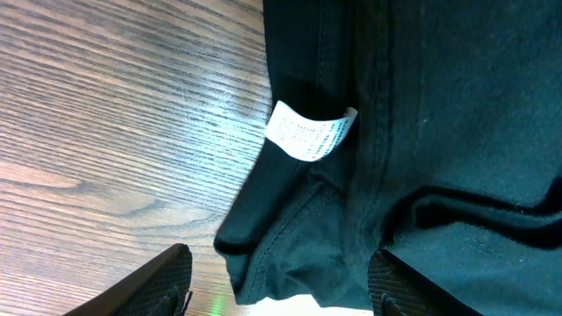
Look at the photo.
The distance from the camera to the spot at [320, 22] is 9.5 cm.
From the lens, the spot at [262, 152] is about 12.8 cm away.
The camera's distance to the spot at [410, 24] comes out to 8.9 cm.
Relative to the spot at [176, 30], the spot at [177, 189] is further back by 4.7 cm.
Straight-line distance, the spot at [262, 152] to the spot at [176, 30]: 5.8 cm.
The spot at [33, 120] and the spot at [320, 22] are 13.0 cm apart.
The distance of the spot at [177, 189] from the spot at [17, 136] is about 7.6 cm.
The spot at [33, 120] lies at roughly 12.6 cm from the camera.
